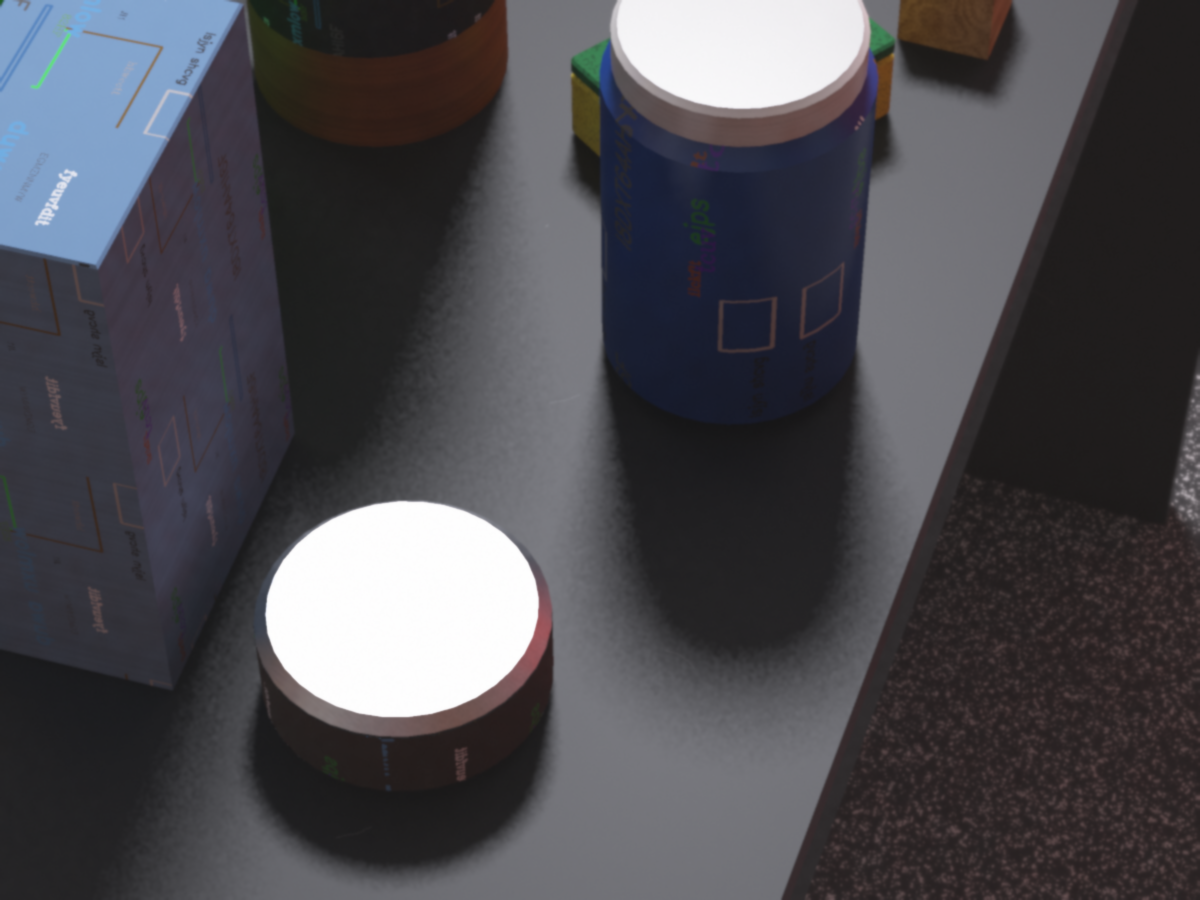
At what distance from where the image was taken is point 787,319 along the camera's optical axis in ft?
3.180

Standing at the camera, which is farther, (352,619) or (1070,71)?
(1070,71)

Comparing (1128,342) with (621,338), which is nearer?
(621,338)

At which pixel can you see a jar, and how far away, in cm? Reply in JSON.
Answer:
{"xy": [734, 200], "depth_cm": 92.7}

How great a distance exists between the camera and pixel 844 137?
927 millimetres

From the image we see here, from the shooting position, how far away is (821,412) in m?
1.012

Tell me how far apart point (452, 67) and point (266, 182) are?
0.240 ft

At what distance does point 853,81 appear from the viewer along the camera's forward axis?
0.920 m

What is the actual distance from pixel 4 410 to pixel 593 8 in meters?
0.346

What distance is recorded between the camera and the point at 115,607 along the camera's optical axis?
0.918 meters

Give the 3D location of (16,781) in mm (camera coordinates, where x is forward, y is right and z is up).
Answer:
(922, -166, -95)

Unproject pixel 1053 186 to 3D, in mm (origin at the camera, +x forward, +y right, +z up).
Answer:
(1078, 151, 88)

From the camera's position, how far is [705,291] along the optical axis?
0.957 metres

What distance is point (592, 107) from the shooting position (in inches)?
42.19

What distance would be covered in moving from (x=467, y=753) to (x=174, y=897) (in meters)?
0.090

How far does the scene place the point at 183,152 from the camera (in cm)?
85.2

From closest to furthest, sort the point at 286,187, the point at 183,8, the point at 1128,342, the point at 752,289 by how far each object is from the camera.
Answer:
the point at 183,8 < the point at 752,289 < the point at 286,187 < the point at 1128,342

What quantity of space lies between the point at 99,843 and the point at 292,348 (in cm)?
19.3
